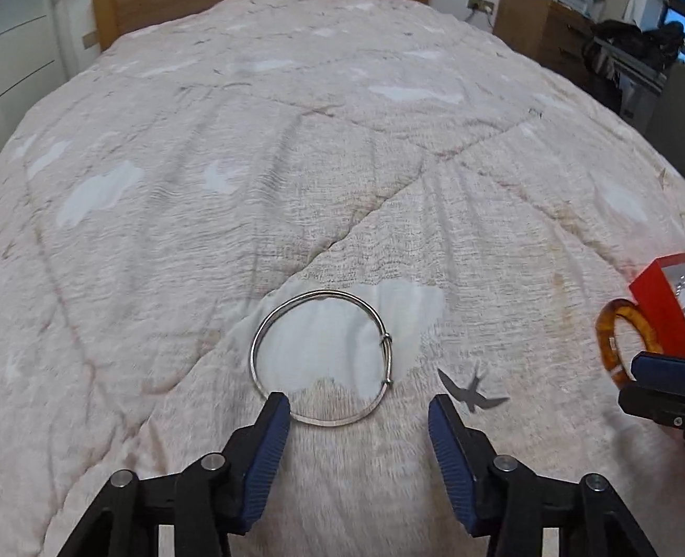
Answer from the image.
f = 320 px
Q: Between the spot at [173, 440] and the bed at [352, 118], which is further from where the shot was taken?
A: bed at [352, 118]
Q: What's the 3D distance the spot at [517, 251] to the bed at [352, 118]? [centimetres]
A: 20.1
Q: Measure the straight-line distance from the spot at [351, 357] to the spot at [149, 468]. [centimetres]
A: 10.6
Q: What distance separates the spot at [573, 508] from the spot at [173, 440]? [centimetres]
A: 14.8
